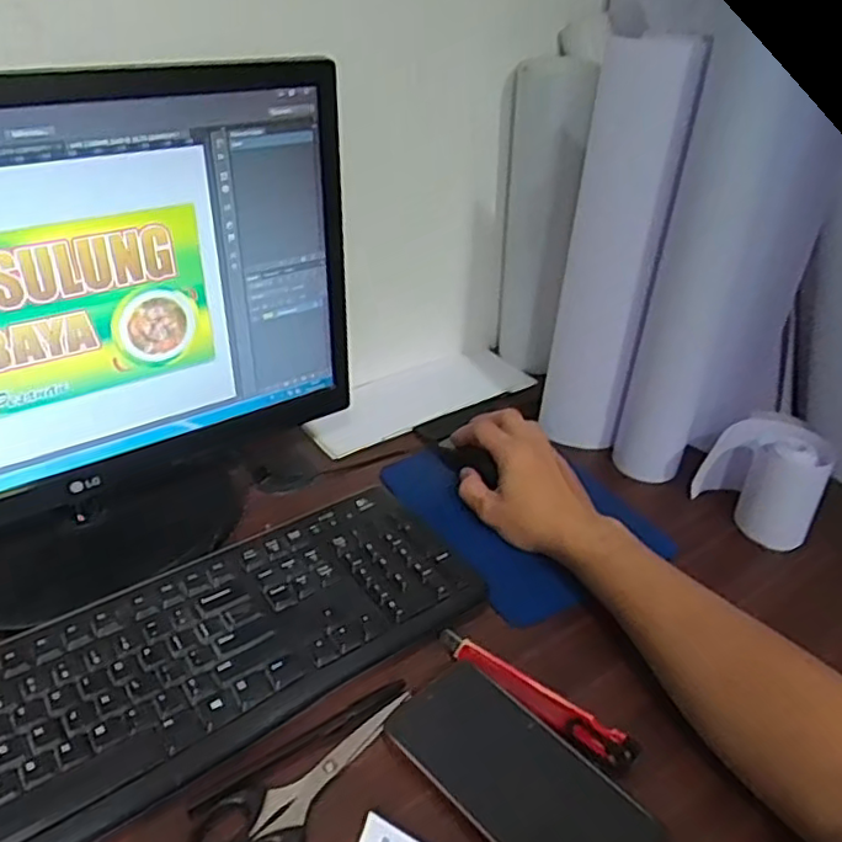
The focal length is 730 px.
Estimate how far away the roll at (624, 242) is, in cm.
63.5
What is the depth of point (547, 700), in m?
0.470
